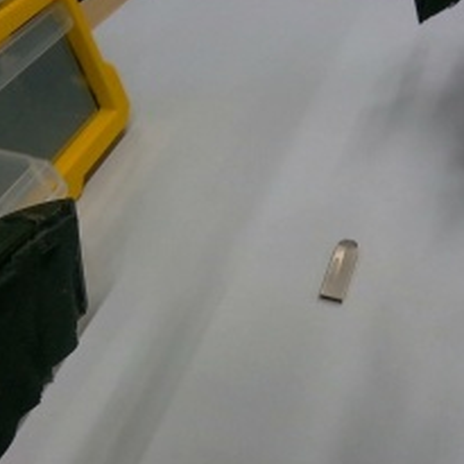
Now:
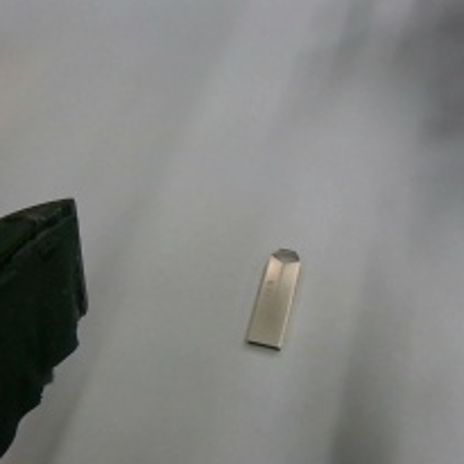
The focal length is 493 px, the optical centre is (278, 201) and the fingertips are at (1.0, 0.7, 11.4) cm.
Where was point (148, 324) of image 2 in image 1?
[250, 286]
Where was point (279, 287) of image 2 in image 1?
[343, 263]
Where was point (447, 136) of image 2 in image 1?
out of view
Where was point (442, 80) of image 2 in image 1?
out of view
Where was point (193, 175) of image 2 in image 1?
[284, 191]
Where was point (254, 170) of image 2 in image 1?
[327, 188]
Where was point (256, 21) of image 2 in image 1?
[332, 87]
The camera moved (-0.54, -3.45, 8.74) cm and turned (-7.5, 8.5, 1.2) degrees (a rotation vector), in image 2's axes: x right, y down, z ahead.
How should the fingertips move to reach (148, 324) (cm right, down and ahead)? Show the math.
Match in image 1: (250, 286)
Lens distortion: small
Corrected for the turn = (250, 286) rotated by (7.5, -8.5, -1.2) degrees = (177, 223)
Disparity in y = 223 - 324 = -101 px
Pixels from centre = 223 - 201 = 22 px
Depth = (focal length · move down - pixels from centre · move ahead) / disparity = (493 · (-3.45) - 22 · 8.74) / (-101) = (-1700.85 - 192.28) / (-101) = -1893.13 / (-101) = 18.7 cm
Right of the camera = (x - centre x) · depth / focal length = (148 - 278) · 18.7 / 493 = -4.9 cm
Down from the camera = (y - centre y) · depth / focal length = (324 - 201) · 18.7 / 493 = 4.7 cm
From the fingertips = (right, down, depth) - fingertips = (-4.9, 4.7, 18.7) - (1.0, 0.7, 11.4) = (-5.9, 4.0, 7.3) cm
Between the fingers? no
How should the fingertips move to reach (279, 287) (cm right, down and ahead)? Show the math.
Match in image 1: (343, 263)
Lens distortion: small
Corrected for the turn = (343, 263) rotated by (7.5, -8.5, -1.2) degrees = (270, 197)
Disparity in y = 197 - 287 = -90 px
Pixels from centre = 197 - 201 = -4 px
Depth = (focal length · move down - pixels from centre · move ahead) / disparity = (493 · (-3.45) - (-4) · 8.74) / (-90) = (-1700.85 - (-34.96)) / (-90) = -1665.89 / (-90) = 18.5 cm
Right of the camera = (x - centre x) · depth / focal length = (279 - 278) · 18.5 / 493 = 0.0 cm
Down from the camera = (y - centre y) · depth / focal length = (287 - 201) · 18.5 / 493 = 3.2 cm
From the fingertips = (right, down, depth) - fingertips = (0.0, 3.2, 18.5) - (1.0, 0.7, 11.4) = (-1.0, 2.5, 7.1) cm
Between the fingers? no
